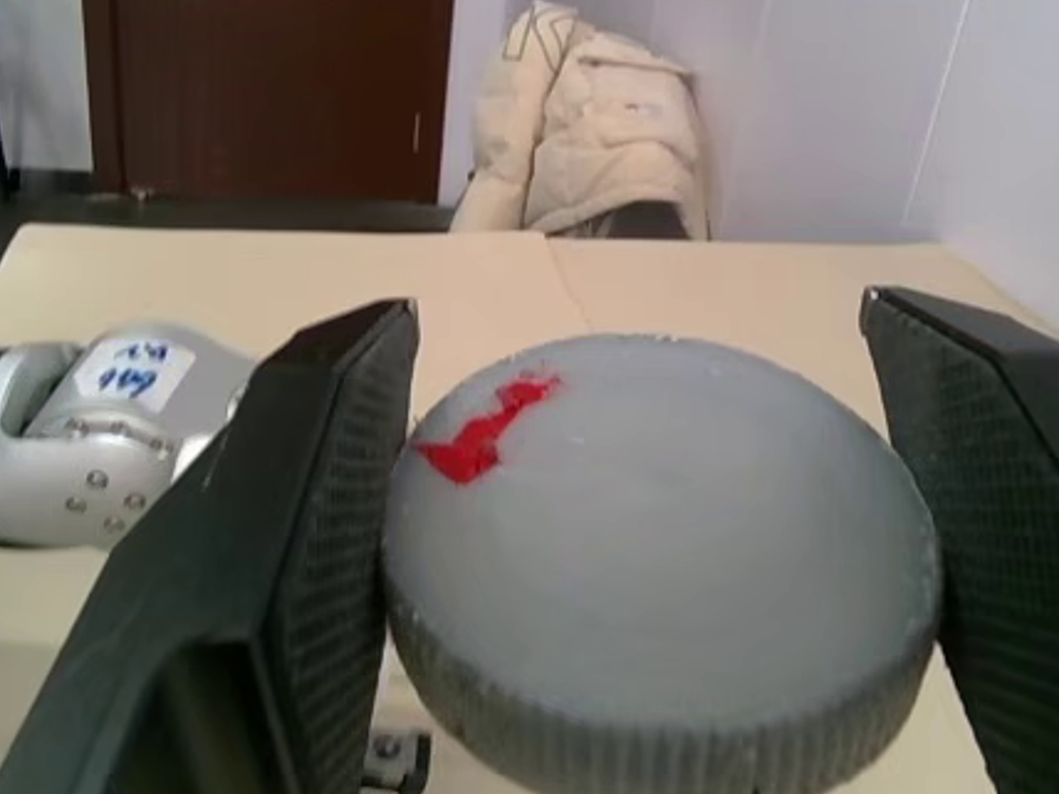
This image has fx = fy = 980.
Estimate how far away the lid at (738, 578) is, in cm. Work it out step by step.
Actual size ≈ 4.5 cm
Edges: (387, 578), (941, 578)
Size in the image = 941 − 387 = 554 px
Distance = focal length × actual size ÷ size in the image = 980 × 4.5 ÷ 554 = 8.0 cm
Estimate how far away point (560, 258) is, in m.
0.85
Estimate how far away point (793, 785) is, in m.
0.07
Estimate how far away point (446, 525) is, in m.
0.08
